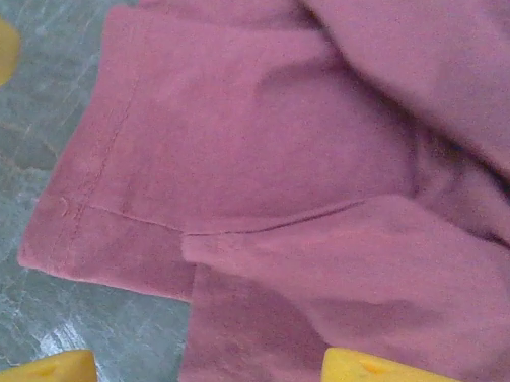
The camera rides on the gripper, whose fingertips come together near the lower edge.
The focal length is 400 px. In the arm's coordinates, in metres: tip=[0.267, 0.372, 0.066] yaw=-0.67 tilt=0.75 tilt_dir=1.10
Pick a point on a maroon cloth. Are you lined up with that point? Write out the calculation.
Maroon cloth: at (295, 160)
Where the gripper would land if lowered straight down: (234, 356)
Offset right in the image ~ 0.025 m
Offset up in the image ~ 0.073 m
Image right, in the arm's axes = (cos(yaw), sin(yaw)) = (cos(-0.67), sin(-0.67)) = (0.784, -0.621)
Image up, in the arm's axes = (-sin(yaw), cos(yaw)) = (0.621, 0.784)
Move = offset right * image right + offset up * image up = 0.025 * (0.784, -0.621) + 0.073 * (0.621, 0.784) = (0.065, 0.042) m
Goal = tip + move = (0.267, 0.372) + (0.065, 0.042) = (0.332, 0.414) m
Length of the move = sqrt(0.065**2 + 0.042**2) = 0.077 m
Lined up (within 0.02 m)? 0.077 >= 0.02, so no
